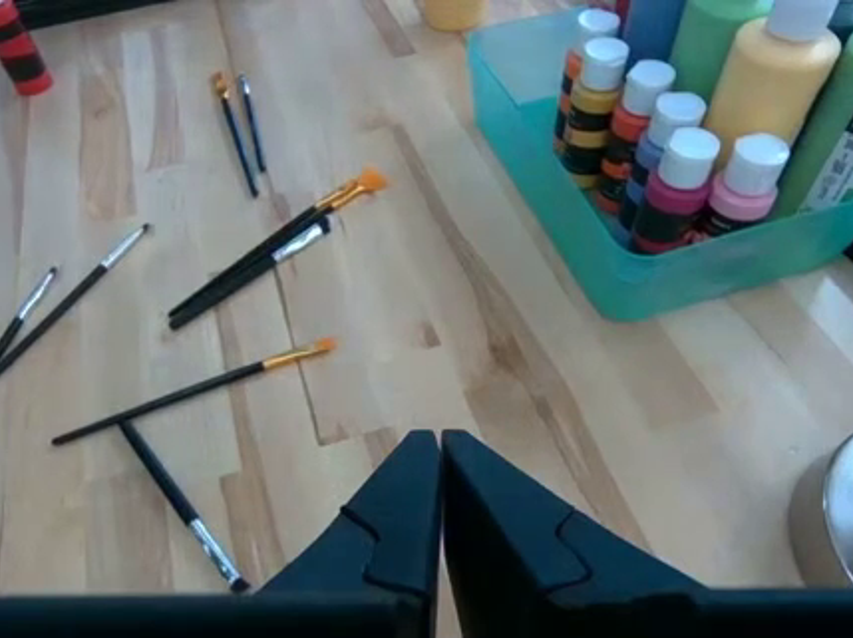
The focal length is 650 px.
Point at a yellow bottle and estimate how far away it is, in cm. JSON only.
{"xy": [784, 52], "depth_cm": 31.6}
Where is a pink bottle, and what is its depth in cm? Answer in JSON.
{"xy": [744, 185], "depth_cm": 33.3}
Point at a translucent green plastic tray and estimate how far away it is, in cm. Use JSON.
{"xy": [639, 287], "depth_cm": 36.2}
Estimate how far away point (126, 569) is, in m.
0.324
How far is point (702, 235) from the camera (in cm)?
37.3
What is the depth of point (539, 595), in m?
0.061
